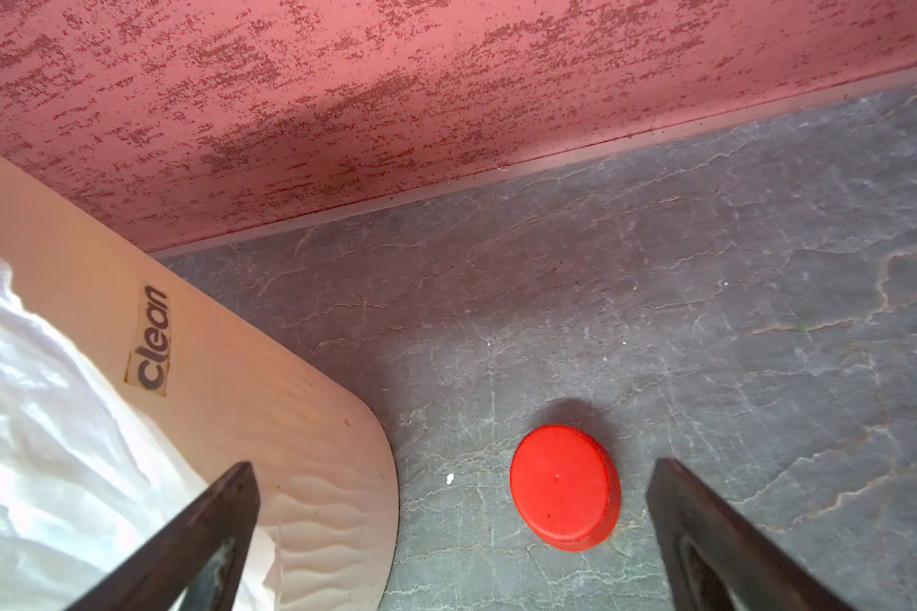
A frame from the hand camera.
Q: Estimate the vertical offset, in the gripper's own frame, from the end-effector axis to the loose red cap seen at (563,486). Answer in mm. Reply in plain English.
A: The gripper should go 149 mm down.
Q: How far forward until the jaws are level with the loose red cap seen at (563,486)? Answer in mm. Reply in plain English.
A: 108 mm more.
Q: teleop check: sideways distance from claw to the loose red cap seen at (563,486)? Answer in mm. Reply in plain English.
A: Approximately 72 mm to the right.
